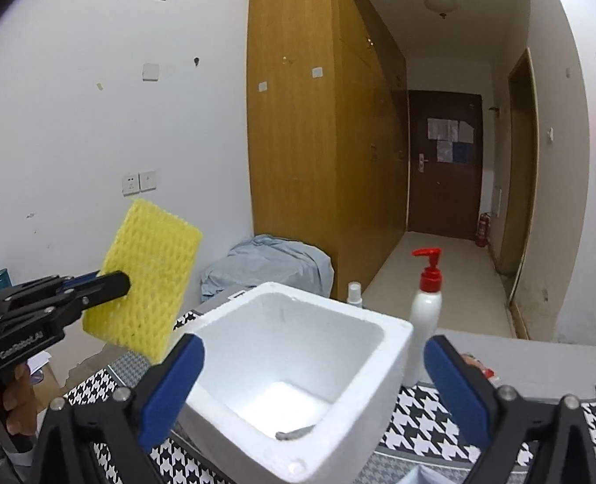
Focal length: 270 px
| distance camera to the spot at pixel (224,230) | 1.5 meters |
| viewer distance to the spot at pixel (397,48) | 2.5 meters |
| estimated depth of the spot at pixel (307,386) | 0.3 meters |
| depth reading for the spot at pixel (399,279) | 2.3 meters |
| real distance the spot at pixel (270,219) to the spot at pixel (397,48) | 2.7 meters |
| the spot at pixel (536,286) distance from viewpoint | 1.2 meters |
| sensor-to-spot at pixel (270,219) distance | 1.7 meters |
